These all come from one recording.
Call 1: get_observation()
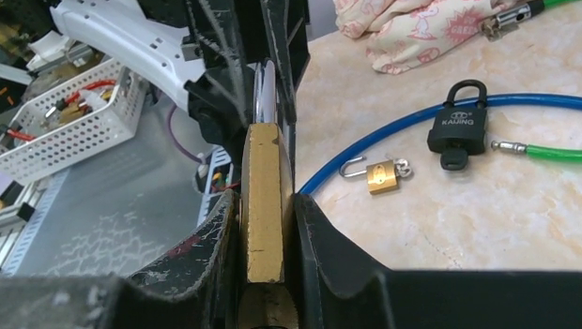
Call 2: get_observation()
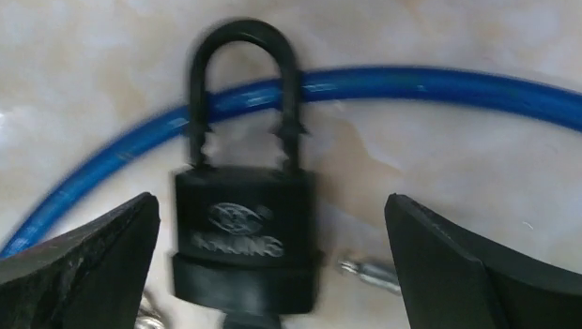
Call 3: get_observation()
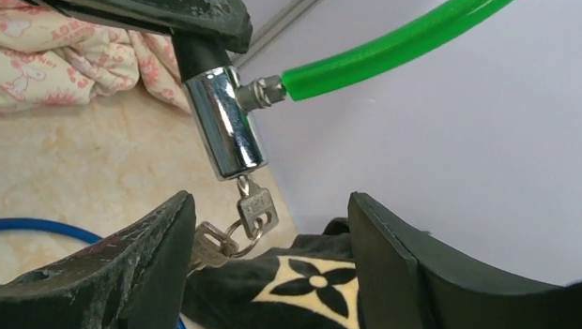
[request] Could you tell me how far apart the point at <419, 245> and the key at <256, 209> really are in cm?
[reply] 6.5
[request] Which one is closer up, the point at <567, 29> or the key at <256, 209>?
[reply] key at <256, 209>
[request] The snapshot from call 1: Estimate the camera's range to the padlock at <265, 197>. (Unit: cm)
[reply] 10.4
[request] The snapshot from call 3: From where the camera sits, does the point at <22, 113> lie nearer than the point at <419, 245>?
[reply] no
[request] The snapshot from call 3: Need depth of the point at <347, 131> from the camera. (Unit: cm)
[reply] 80.9
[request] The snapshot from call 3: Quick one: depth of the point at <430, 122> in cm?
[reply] 72.9
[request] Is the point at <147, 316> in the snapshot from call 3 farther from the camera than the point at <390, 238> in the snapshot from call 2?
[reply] no
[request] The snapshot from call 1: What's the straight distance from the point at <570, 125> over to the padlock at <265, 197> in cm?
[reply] 41.2
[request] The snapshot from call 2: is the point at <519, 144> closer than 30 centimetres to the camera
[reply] yes
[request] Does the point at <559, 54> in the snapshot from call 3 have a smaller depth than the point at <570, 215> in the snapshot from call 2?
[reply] no
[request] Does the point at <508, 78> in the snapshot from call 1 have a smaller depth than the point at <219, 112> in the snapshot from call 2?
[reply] no
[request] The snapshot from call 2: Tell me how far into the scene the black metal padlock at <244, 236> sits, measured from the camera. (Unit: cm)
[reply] 13.7
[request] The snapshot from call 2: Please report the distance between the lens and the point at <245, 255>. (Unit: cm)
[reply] 13.8
